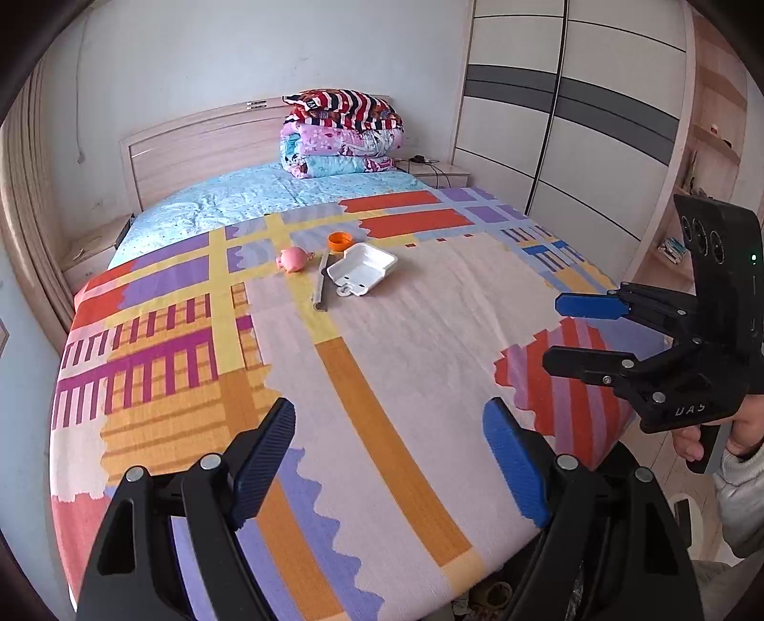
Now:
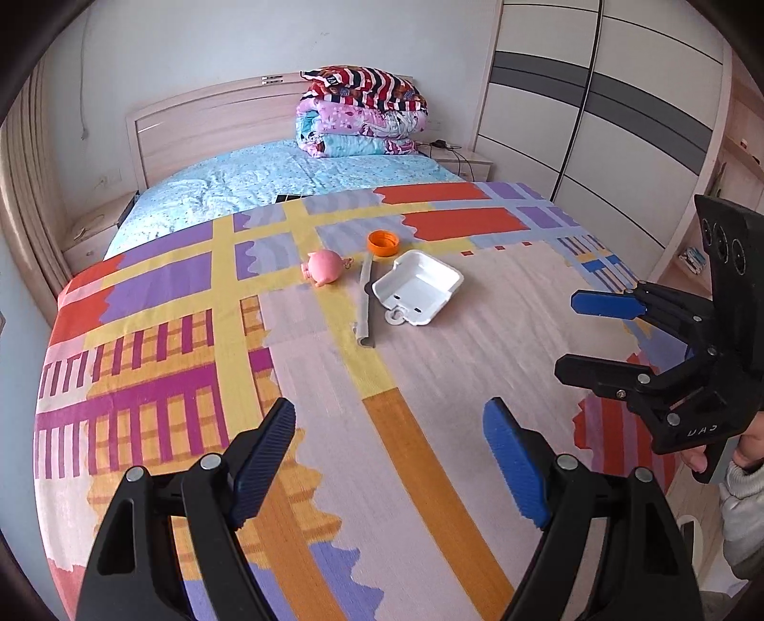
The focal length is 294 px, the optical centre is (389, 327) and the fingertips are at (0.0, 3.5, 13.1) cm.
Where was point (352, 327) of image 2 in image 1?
[310, 298]
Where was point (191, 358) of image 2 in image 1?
[193, 325]
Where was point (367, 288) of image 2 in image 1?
[323, 271]
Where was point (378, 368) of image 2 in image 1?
[328, 324]
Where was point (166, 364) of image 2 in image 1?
[174, 331]
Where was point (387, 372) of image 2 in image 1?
[334, 327]
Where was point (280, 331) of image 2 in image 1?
[259, 304]
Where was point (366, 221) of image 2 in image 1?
[329, 226]
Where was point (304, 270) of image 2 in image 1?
[278, 262]
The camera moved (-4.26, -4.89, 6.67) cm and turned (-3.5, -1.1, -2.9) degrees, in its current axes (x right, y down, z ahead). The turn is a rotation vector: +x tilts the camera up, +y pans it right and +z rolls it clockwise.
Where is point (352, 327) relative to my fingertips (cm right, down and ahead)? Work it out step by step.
Match in image 1: (310, 298)
Lens distortion: small
With the camera's turn undone = (310, 298) rotated by (3.5, 1.1, 2.9) degrees = (317, 276)
Parallax in y = 276 - 327 = -51 px
Pixels from centre = 276 - 327 = -51 px
Depth = (focal length × move down - pixels from centre × move ahead) / parallax = (294 × (-4.89) - (-51) × 6.67) / (-51) = (-1437.66 - (-340.17)) / (-51) = -1097.49 / (-51) = 21.5 cm
Right of the camera = (x - centre x) × depth / focal length = (352 - 389) × 21.5 / 294 = -2.7 cm
Down from the camera = (y - centre y) × depth / focal length = (327 - 327) × 21.5 / 294 = 0.0 cm
From the fingertips = (right, down, depth) - fingertips = (-2.7, 0.0, 21.5) - (0.0, 3.5, 13.1) = (-2.7, -3.5, 8.4) cm
If I closed now, would that point be between the fingertips? no
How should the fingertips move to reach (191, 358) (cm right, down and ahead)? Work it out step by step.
Match in image 1: (193, 325)
Lens distortion: too large to triangulate
Estimated depth ≈ 18.0 cm
Right of the camera ≈ -14.6 cm
Down from the camera ≈ 2.3 cm
From the fingertips = (right, down, depth) - fingertips = (-14.6, 2.3, 18.0) - (0.0, 3.5, 13.1) = (-14.6, -1.2, 4.9) cm
If I closed now, would that point be between the fingertips? no
